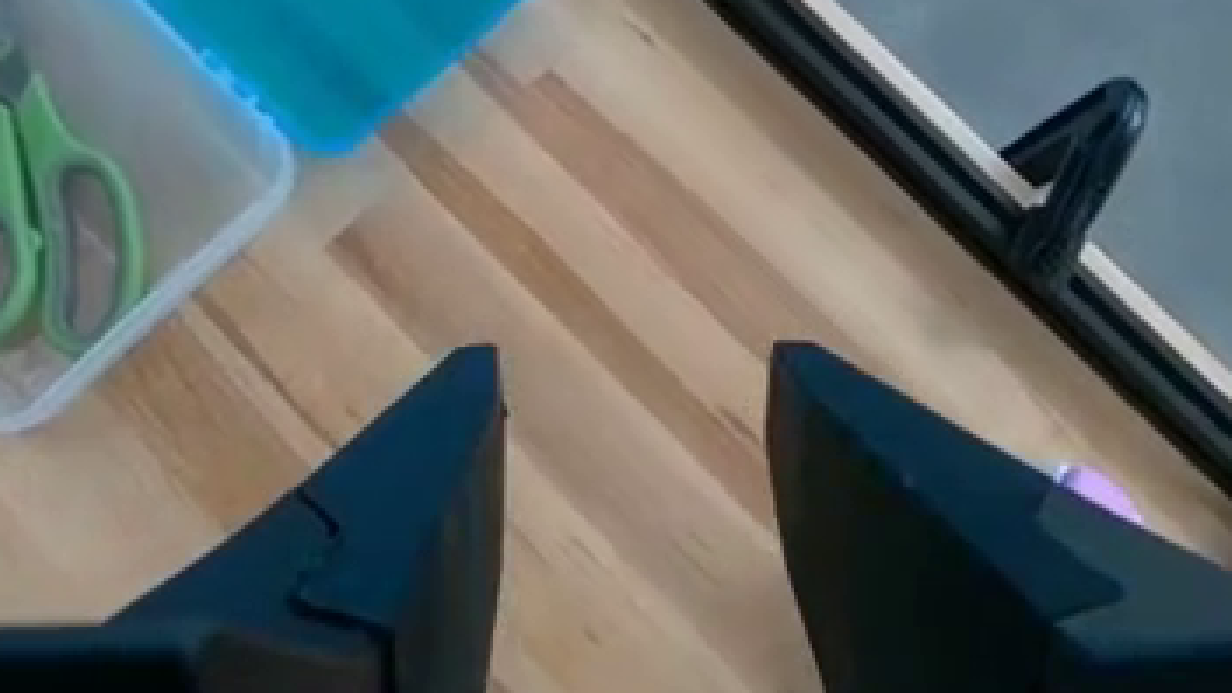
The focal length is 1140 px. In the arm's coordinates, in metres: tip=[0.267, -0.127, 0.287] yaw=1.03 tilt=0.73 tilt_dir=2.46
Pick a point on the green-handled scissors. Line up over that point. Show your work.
Green-handled scissors: at (5, 274)
Going straight down, the gripper lands at: (460, 555)
Offset right in the picture ~ -0.161 m
Offset up in the picture ~ 0.089 m
Picture right, in the arm's axes = (cos(yaw), sin(yaw)) = (cos(1.03), sin(1.03)) = (0.515, 0.857)
Picture up, in the arm's axes = (-sin(yaw), cos(yaw)) = (-0.857, 0.515)
Move = offset right * picture right + offset up * picture up = -0.161 * (0.515, 0.857) + 0.089 * (-0.857, 0.515) = (-0.159, -0.092) m
New position = tip + move = (0.267, -0.127) + (-0.159, -0.092) = (0.108, -0.219) m
Distance to move = sqrt((-0.159)**2 + (-0.092)**2) = 0.184 m
Lined up already (within 0.02 m)? 0.184 >= 0.02, so no
